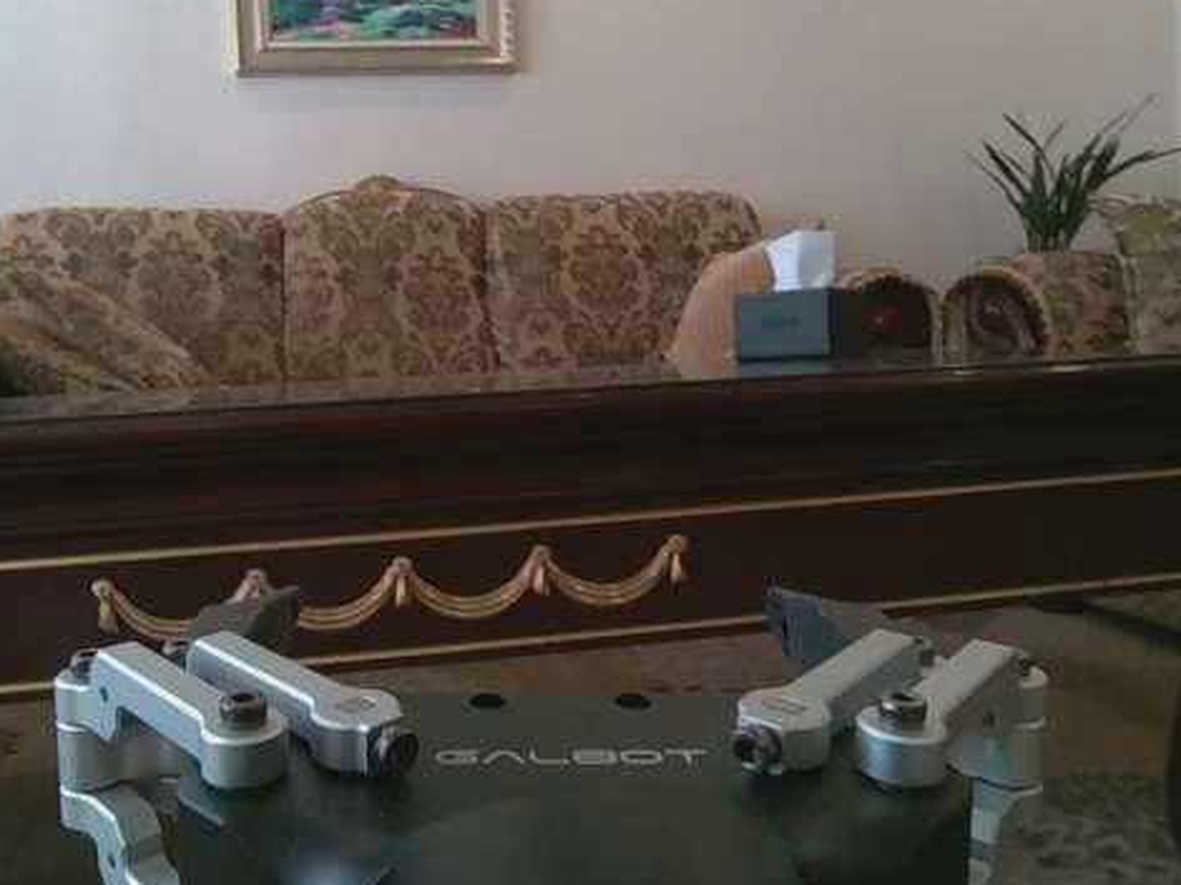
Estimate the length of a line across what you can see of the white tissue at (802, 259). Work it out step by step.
Real size ≈ 7.0 cm
Edge pixels: (773, 261), (833, 257)
Size in pixels = sqrt((833 - 773)^2 + (261 - 257)^2) = 60 px
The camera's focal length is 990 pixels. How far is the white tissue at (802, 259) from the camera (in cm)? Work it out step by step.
Distance = focal length * real size / size in pixels = 990 * 7.0 / 60 = 115.5 cm
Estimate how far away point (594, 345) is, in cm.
250.8
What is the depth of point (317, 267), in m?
2.52
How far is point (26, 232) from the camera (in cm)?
243.5
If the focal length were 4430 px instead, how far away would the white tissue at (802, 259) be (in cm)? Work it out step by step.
Distance = focal length * real size / size in pixels = 4430 * 7.0 / 60 = 516.8 cm
